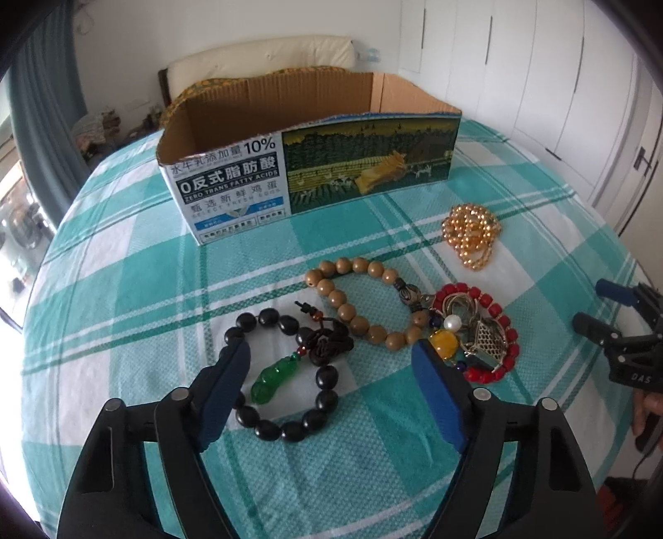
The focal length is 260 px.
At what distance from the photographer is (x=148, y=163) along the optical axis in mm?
333

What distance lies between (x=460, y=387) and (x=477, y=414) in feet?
0.045

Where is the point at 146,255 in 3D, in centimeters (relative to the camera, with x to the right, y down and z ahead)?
(-17.2, -1.8, 19.6)

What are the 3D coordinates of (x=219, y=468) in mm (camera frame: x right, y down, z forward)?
(-59, 105, 99)

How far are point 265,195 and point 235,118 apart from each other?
195 millimetres

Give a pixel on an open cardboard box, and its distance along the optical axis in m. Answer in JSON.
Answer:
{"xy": [306, 166], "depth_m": 0.187}

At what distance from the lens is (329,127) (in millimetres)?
165

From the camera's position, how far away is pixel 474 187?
25.7 centimetres

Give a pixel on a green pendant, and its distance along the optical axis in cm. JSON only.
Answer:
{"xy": [271, 375], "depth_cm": 13.0}

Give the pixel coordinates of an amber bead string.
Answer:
(470, 236)

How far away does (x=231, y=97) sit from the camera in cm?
26.2

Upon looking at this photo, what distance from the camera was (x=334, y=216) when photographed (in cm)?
21.9

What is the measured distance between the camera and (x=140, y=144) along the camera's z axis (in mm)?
420

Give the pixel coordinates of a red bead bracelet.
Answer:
(495, 370)

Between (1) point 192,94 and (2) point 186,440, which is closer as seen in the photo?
(2) point 186,440

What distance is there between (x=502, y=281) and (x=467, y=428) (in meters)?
0.158

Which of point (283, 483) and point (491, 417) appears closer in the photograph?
point (491, 417)

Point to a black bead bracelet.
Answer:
(290, 429)

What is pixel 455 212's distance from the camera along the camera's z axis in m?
0.207

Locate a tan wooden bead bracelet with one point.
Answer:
(356, 321)

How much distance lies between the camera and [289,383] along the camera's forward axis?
0.436ft

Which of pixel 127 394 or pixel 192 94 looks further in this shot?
pixel 192 94

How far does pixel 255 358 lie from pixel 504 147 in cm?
51.4
